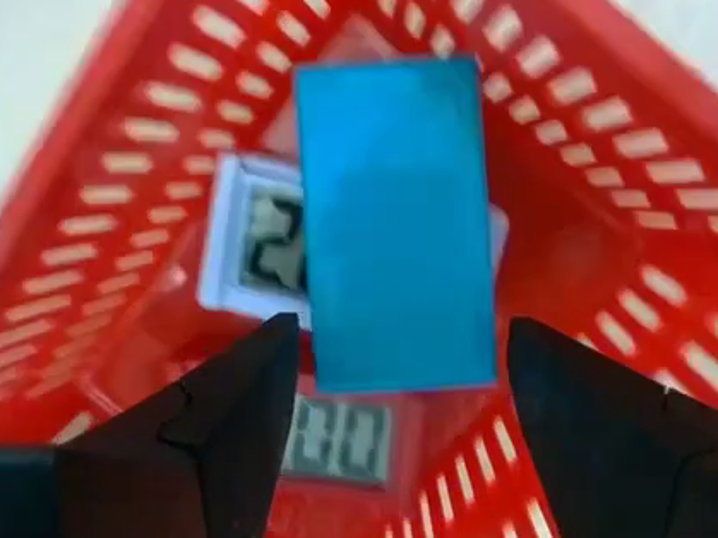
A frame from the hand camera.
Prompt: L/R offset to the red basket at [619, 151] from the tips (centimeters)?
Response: From here, 3.6 centimeters to the right.

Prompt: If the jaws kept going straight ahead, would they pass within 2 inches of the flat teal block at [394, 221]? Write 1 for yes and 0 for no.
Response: 1

